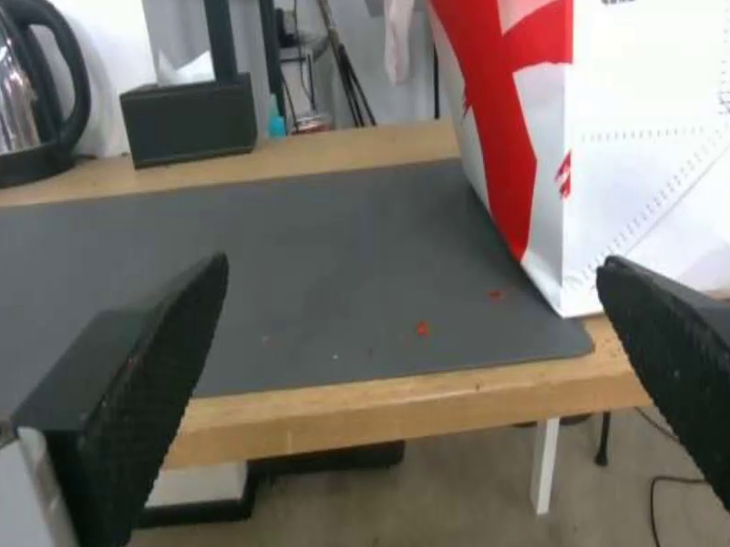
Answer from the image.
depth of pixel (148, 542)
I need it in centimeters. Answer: 115.9cm.
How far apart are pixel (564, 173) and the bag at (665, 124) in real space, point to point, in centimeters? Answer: 6.1cm.
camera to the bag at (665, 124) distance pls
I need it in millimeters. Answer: 259mm.
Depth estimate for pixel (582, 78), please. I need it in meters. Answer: 0.261m.
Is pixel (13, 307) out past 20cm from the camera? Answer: Yep.
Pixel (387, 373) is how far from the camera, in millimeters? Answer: 271mm.
